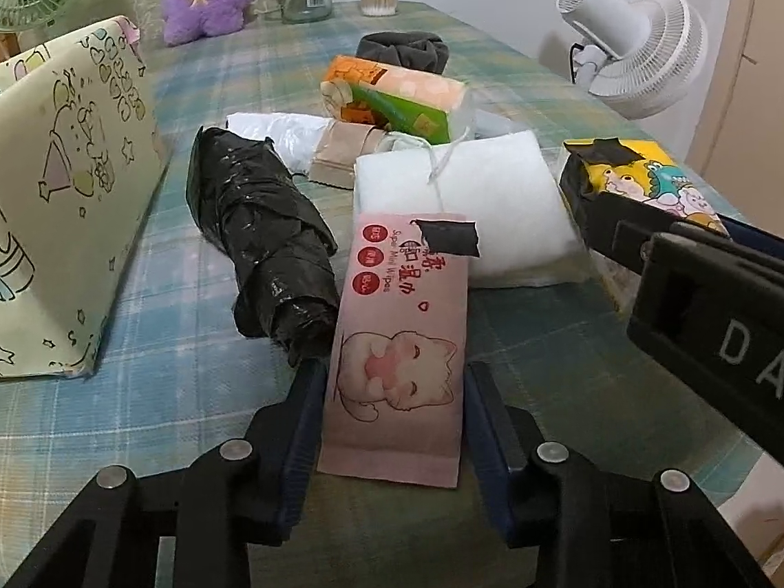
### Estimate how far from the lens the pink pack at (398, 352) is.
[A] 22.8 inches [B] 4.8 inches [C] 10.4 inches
B

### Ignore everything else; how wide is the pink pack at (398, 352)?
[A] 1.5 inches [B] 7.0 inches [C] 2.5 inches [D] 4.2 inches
A

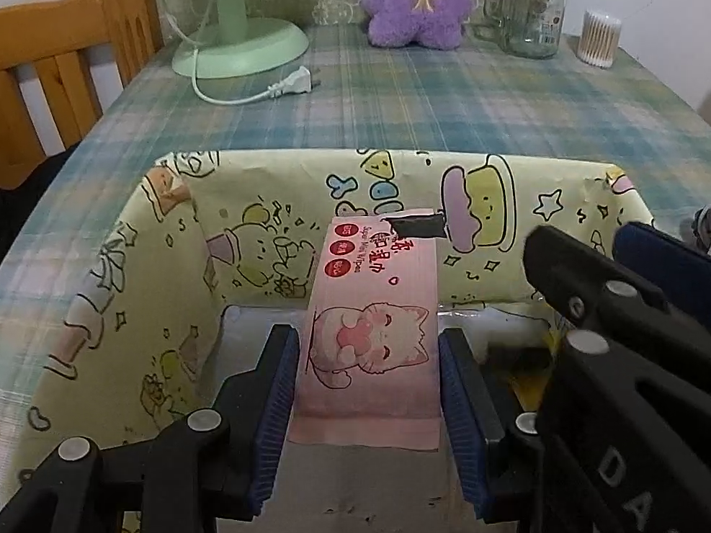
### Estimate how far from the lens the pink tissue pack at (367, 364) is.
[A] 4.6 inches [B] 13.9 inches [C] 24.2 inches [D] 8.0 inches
A

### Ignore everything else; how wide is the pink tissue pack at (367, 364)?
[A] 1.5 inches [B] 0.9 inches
A

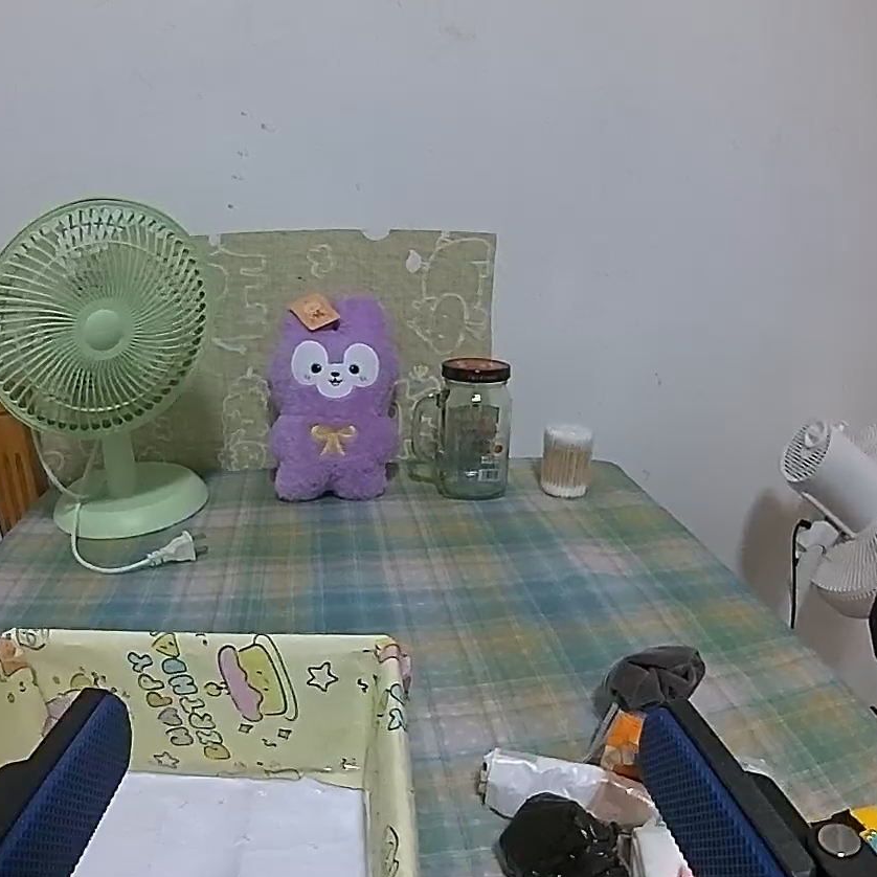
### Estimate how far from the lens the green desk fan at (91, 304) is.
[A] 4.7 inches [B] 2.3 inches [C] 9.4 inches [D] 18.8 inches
D

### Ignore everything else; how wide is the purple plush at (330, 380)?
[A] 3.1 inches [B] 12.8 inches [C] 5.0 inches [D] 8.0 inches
C

